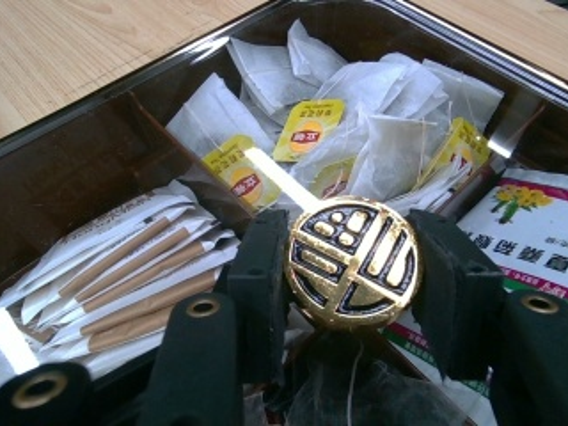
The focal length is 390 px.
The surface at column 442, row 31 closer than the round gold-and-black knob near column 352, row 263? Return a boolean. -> False
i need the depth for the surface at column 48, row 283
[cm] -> Approx. 14.1 centimetres
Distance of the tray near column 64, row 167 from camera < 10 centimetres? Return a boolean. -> False
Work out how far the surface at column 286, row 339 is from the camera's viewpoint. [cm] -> Approx. 10.7 centimetres
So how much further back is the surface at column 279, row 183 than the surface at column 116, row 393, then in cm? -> Approx. 9.2 centimetres
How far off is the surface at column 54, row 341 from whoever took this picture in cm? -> Approx. 12.3 centimetres
